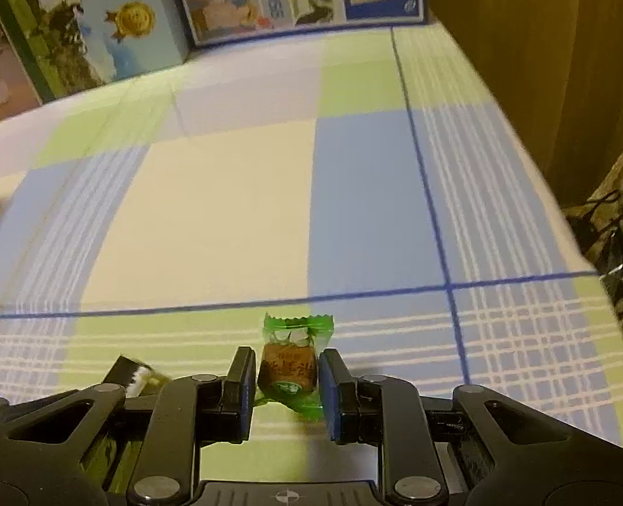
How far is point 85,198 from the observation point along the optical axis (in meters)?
0.333

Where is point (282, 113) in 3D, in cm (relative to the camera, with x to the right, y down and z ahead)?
(-2.4, -11.8, 36.6)

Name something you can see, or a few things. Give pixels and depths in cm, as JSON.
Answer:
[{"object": "small wrapped candy", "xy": [288, 365], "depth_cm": 14.4}]

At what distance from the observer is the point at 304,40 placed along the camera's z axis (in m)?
0.464

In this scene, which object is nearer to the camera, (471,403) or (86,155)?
(471,403)

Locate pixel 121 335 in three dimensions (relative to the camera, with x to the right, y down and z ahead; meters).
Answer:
(-0.110, 0.049, 0.241)

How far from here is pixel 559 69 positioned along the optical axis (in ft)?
1.953

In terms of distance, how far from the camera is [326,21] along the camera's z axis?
0.462 meters

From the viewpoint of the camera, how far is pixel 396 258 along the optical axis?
0.820 feet

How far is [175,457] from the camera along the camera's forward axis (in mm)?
64

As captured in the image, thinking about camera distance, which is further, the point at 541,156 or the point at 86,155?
the point at 541,156

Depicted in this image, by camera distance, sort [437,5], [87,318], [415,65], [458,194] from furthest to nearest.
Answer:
[437,5] → [415,65] → [458,194] → [87,318]

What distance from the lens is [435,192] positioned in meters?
0.279

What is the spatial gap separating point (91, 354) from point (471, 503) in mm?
238

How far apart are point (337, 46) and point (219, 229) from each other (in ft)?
0.900

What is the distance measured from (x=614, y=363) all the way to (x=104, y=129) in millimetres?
463

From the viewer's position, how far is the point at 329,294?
240 mm

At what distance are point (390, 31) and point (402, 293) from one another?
1.151 ft
